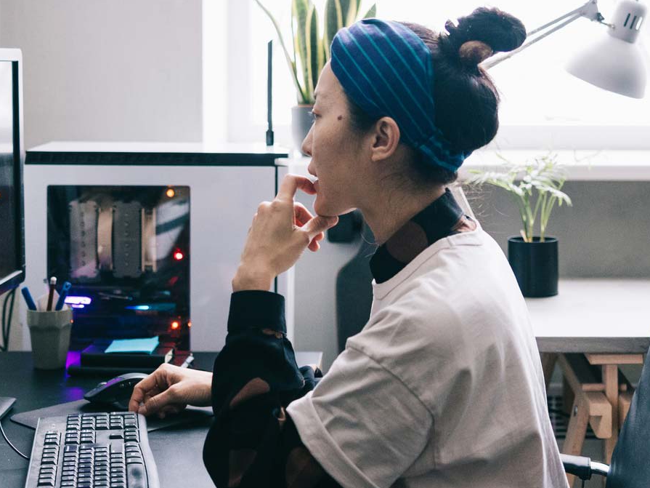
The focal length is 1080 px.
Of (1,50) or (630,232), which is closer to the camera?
(1,50)

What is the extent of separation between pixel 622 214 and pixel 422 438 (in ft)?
5.92

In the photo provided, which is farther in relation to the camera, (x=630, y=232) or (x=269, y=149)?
(x=630, y=232)

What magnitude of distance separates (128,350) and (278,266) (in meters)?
0.47

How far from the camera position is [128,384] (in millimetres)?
1525

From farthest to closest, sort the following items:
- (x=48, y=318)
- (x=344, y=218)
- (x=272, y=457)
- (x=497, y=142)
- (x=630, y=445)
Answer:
(x=497, y=142), (x=344, y=218), (x=48, y=318), (x=630, y=445), (x=272, y=457)

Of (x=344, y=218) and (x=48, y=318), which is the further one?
(x=344, y=218)

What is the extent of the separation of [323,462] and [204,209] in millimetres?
877

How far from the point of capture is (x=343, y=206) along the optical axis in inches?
51.4

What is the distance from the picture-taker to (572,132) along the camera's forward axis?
2.96m

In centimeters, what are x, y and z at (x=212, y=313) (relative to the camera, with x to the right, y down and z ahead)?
(-20, 12, 188)

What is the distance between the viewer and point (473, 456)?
3.62 ft

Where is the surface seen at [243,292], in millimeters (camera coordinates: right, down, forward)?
(-93, 55, 1239)

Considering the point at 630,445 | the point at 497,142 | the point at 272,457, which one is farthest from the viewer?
the point at 497,142

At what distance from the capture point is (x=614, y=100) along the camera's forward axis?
9.87ft

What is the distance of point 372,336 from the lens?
1091mm

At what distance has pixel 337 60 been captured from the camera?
4.05 feet

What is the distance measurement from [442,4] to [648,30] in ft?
1.76

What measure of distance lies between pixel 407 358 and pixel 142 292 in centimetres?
89

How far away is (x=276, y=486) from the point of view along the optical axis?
42.5 inches

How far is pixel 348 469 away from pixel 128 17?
170 cm

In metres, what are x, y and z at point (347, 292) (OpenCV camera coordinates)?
(0.04, 0.10, 2.31)

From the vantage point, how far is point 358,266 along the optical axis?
2.30m
